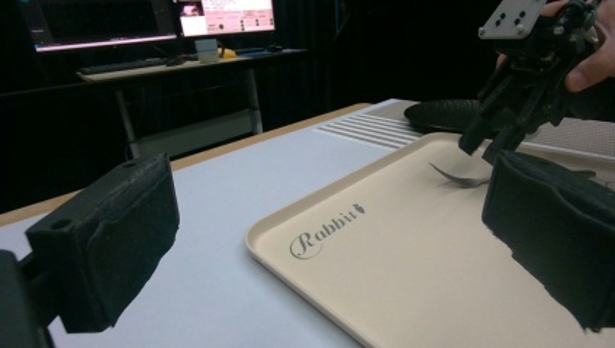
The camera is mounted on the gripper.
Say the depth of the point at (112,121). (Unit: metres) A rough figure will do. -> 1.59 m
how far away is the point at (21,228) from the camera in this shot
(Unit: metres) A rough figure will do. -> 0.36 m
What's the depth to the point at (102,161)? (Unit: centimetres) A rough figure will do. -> 161 cm
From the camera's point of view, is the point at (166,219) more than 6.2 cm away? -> yes
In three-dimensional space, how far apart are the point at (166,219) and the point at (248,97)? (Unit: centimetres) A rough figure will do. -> 199 cm
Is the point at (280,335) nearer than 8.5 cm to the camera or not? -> no
